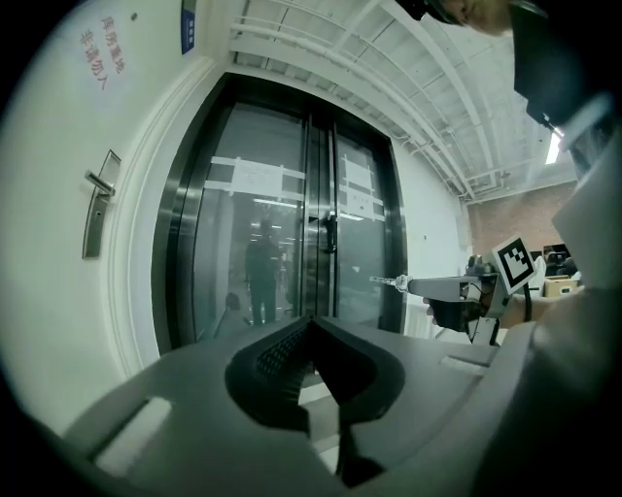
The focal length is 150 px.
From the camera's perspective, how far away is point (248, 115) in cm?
83.6

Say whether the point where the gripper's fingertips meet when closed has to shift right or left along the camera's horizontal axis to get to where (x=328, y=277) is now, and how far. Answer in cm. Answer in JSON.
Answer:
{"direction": "right", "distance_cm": 12.3}

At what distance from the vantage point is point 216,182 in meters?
0.748

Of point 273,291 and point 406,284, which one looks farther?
point 273,291

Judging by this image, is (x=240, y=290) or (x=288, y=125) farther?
(x=288, y=125)

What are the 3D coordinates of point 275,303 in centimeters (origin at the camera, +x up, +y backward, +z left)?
(-34.5, -84.3, 20.2)

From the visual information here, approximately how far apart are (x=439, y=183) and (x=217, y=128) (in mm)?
3055

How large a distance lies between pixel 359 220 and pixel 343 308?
27.55 inches

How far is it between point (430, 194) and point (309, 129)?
1.774 meters

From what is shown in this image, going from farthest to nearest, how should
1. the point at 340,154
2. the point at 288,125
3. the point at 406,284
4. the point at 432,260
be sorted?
the point at 432,260
the point at 340,154
the point at 288,125
the point at 406,284

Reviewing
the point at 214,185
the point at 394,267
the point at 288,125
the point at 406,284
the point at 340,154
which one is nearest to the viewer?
the point at 406,284

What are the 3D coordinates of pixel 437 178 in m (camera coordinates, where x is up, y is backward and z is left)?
(1.156, -1.856, -2.163)

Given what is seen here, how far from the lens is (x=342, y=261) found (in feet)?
3.430

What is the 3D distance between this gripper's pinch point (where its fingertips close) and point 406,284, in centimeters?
18.4

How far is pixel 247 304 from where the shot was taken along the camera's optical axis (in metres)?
0.778

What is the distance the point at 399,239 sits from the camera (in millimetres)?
1246

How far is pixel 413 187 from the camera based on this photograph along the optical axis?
141.1 centimetres

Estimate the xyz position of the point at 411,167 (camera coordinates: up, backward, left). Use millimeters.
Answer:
(982, -1463, -1267)

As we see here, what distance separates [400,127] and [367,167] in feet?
2.360

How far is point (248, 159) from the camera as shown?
0.830 m

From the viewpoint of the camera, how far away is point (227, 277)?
2.459 feet

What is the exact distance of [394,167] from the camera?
127.2 centimetres

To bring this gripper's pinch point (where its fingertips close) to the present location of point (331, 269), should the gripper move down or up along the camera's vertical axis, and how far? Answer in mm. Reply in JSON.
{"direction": "down", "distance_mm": 104}

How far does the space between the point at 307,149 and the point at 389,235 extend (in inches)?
41.55

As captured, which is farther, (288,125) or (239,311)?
(288,125)

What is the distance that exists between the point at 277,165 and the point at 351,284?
1010mm

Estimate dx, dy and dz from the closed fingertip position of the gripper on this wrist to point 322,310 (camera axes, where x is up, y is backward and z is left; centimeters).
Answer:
(-38.3, -84.5, -8.2)
